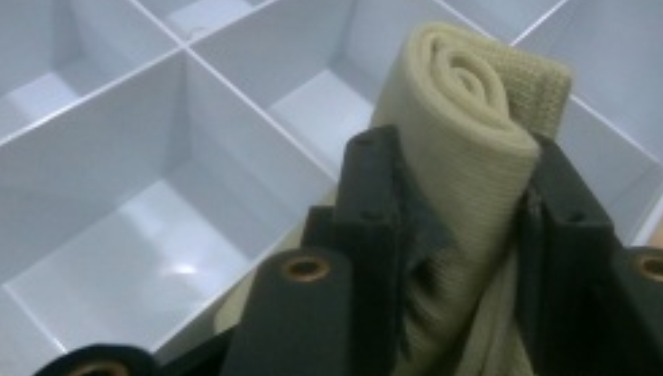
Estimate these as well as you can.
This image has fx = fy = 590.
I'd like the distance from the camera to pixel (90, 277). I'd estimate 189 millimetres.
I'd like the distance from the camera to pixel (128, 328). I'd estimate 183 millimetres.
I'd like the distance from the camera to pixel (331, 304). I'd estimate 63 millimetres.
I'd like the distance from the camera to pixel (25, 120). I'd estimate 212 millimetres.
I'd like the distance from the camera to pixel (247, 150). I'd estimate 174 millimetres.
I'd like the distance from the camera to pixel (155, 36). I'd estimate 174 millimetres.
